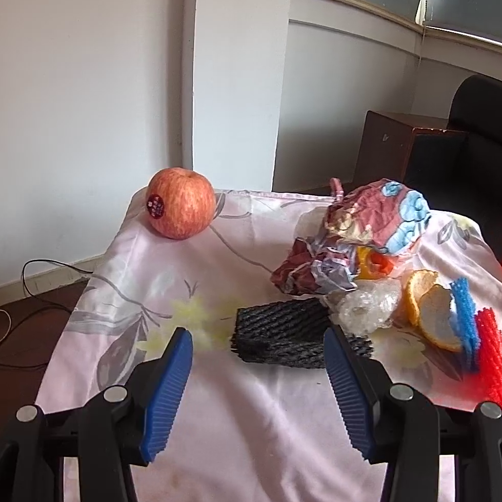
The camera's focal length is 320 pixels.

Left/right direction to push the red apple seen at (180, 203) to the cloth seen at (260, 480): right.
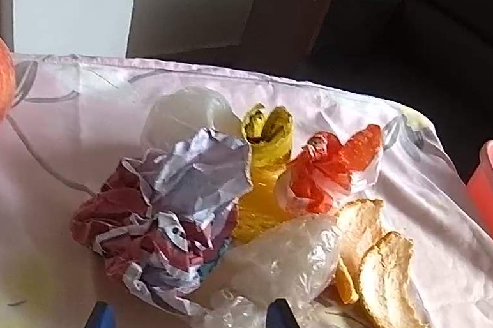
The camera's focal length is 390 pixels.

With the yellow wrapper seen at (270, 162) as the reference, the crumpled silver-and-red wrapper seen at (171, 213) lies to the left in the picture.
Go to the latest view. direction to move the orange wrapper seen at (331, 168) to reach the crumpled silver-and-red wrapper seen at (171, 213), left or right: left
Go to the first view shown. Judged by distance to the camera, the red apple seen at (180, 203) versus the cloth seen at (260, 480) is farther.
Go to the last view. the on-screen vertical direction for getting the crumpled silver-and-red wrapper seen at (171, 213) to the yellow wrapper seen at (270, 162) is up
